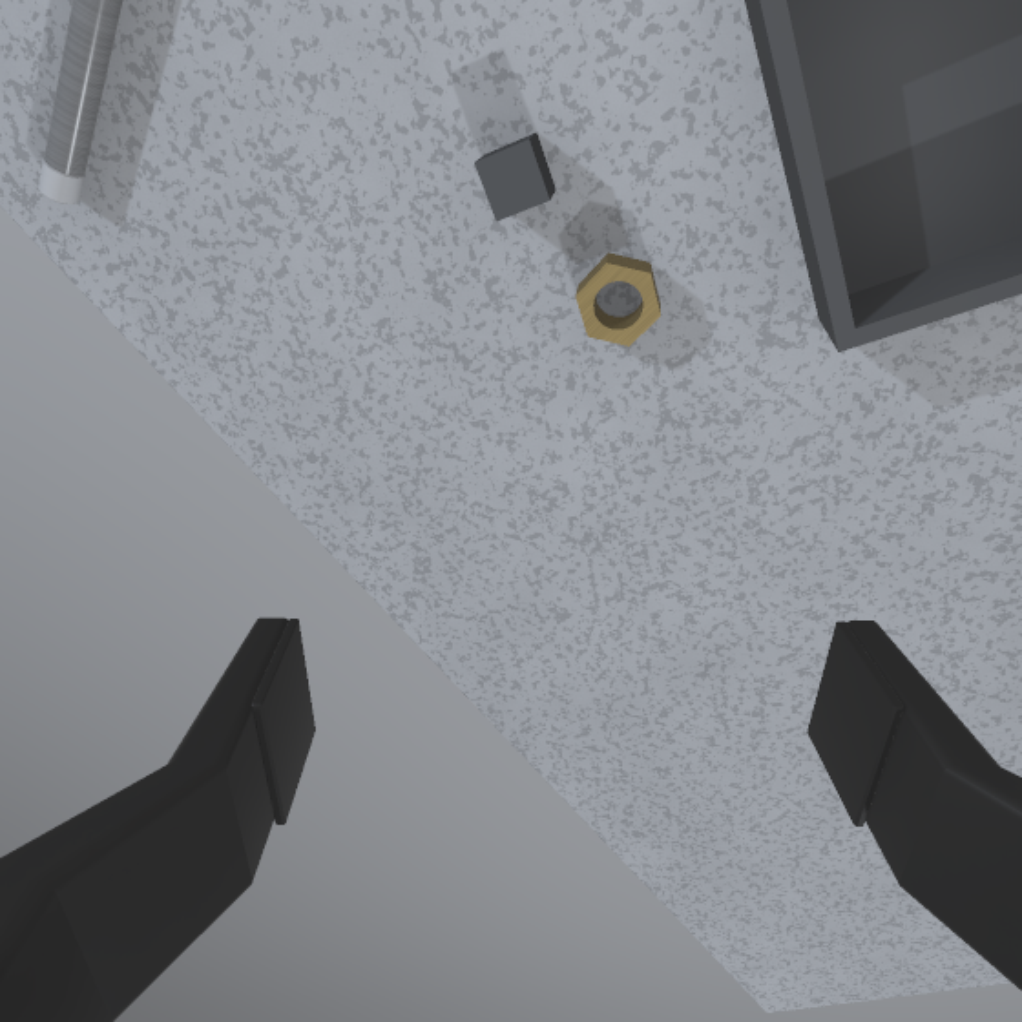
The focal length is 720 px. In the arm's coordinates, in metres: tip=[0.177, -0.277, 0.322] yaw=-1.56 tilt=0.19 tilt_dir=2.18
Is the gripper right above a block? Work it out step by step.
Block: at (515, 177)
Going straight down, the gripper lands at: (616, 274)
Gap right in the picture: about -0.042 m
Gap up in the picture: about 0.040 m
Picture right, in the arm's axes = (cos(yaw), sin(yaw)) = (cos(-1.56), sin(-1.56)) = (0.011, -1.000)
Picture up, in the arm's axes = (-sin(yaw), cos(yaw)) = (1.000, 0.011)
Move = gap right * picture right + gap up * picture up = -0.042 * (0.011, -1.000) + 0.040 * (1.000, 0.011) = (0.040, 0.042) m
Target = tip + move = (0.177, -0.277) + (0.040, 0.042) = (0.217, -0.235) m
Distance to move = sqrt(0.040^2 + 0.042^2) = 0.058 m
Lined up (within 0.02 m)? 0.058 >= 0.02, so no
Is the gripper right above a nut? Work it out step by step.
Nut: at (625, 323)
Going straight down, the gripper lands at: (616, 274)
Gap right in the picture: about 0.006 m
Gap up in the picture: about -0.018 m
Picture right, in the arm's axes = (cos(yaw), sin(yaw)) = (cos(-1.56), sin(-1.56)) = (0.011, -1.000)
Picture up, in the arm's axes = (-sin(yaw), cos(yaw)) = (1.000, 0.011)
Move = gap right * picture right + gap up * picture up = 0.006 * (0.011, -1.000) + (-0.018) * (1.000, 0.011) = (-0.018, -0.006) m
Target = tip + move = (0.177, -0.277) + (-0.018, -0.006) = (0.159, -0.283) m
Distance to move = sqrt((-0.018)^2 + (-0.006)^2) = 0.019 m
Lined up (within 0.02 m)? 0.019 < 0.02, so yes
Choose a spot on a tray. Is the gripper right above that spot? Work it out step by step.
Tray: at (898, 154)
Going straight down, the gripper lands at: (616, 274)
Gap right in the picture: about 0.101 m
Gap up in the picture: about 0.050 m
Picture right, in the arm's axes = (cos(yaw), sin(yaw)) = (cos(-1.56), sin(-1.56)) = (0.011, -1.000)
Picture up, in the arm's axes = (-sin(yaw), cos(yaw)) = (1.000, 0.011)
Move = gap right * picture right + gap up * picture up = 0.101 * (0.011, -1.000) + 0.050 * (1.000, 0.011) = (0.051, -0.100) m
Target = tip + move = (0.177, -0.277) + (0.051, -0.100) = (0.228, -0.377) m
Distance to move = sqrt(0.051^2 + (-0.100)^2) = 0.112 m
Lined up (within 0.02 m)? 0.112 >= 0.02, so no
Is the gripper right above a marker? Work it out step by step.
Marker: at (77, 97)
Going straight down, the gripper lands at: (616, 274)
Gap right in the picture: about -0.223 m
Gap up in the picture: about 0.063 m
Picture right, in the arm's axes = (cos(yaw), sin(yaw)) = (cos(-1.56), sin(-1.56)) = (0.011, -1.000)
Picture up, in the arm's axes = (-sin(yaw), cos(yaw)) = (1.000, 0.011)
Move = gap right * picture right + gap up * picture up = -0.223 * (0.011, -1.000) + 0.063 * (1.000, 0.011) = (0.061, 0.224) m
Target = tip + move = (0.177, -0.277) + (0.061, 0.224) = (0.238, -0.053) m
Distance to move = sqrt(0.061^2 + 0.224^2) = 0.232 m
Lined up (within 0.02 m)? 0.232 >= 0.02, so no
